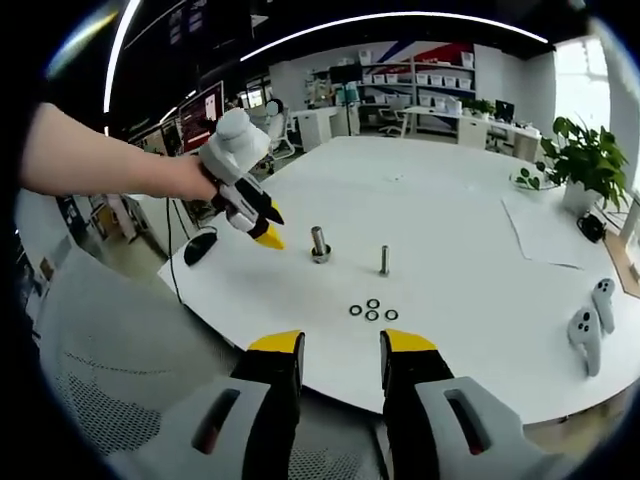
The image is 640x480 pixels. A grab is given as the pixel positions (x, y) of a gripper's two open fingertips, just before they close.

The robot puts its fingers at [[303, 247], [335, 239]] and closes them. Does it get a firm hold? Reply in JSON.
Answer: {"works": true}

